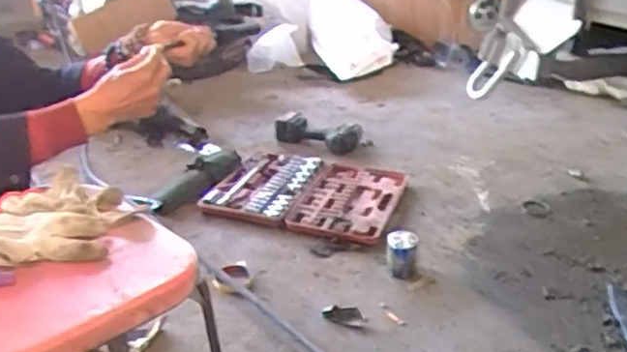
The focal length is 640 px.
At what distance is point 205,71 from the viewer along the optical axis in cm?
253.3

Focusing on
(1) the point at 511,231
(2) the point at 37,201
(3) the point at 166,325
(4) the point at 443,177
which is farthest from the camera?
(4) the point at 443,177

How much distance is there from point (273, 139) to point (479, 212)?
0.672m

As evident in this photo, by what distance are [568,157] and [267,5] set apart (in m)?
1.522

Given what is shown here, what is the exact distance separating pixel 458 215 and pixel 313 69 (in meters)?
1.015

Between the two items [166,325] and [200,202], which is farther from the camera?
[200,202]

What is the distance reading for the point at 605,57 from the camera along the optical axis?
4.273 ft

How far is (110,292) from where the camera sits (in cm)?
61.3

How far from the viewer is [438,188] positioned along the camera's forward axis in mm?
1749

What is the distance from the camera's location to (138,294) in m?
0.627

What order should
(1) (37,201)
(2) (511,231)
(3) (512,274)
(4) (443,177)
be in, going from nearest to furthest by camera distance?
(1) (37,201), (3) (512,274), (2) (511,231), (4) (443,177)

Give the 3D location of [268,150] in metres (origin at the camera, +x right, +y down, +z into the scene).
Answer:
(-0.140, -0.079, 1.973)

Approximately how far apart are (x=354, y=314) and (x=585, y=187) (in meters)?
0.840

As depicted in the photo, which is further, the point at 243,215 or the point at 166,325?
the point at 243,215

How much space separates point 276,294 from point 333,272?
0.140 meters

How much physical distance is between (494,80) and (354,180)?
54.1cm

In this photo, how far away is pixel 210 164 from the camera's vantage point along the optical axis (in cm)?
173.2

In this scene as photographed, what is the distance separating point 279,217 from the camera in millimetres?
1547

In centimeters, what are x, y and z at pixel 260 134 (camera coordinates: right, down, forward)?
(-16.3, -12.7, 196.3)

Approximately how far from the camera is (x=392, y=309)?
1.285 m

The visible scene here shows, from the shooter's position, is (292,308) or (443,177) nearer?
(292,308)

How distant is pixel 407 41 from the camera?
8.905ft

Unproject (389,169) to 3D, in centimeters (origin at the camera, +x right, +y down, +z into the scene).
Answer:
(20.4, -1.7, 171.5)
